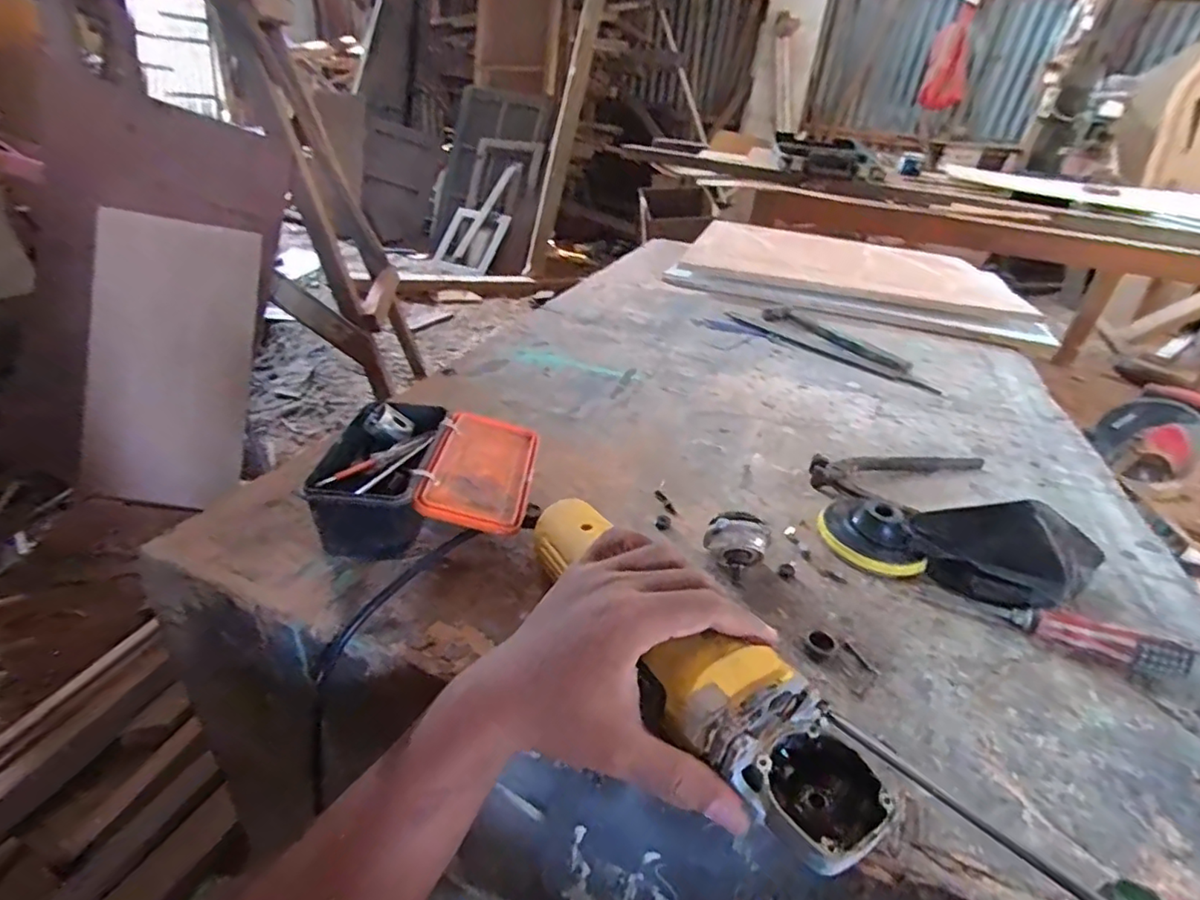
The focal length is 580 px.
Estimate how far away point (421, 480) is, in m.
0.436
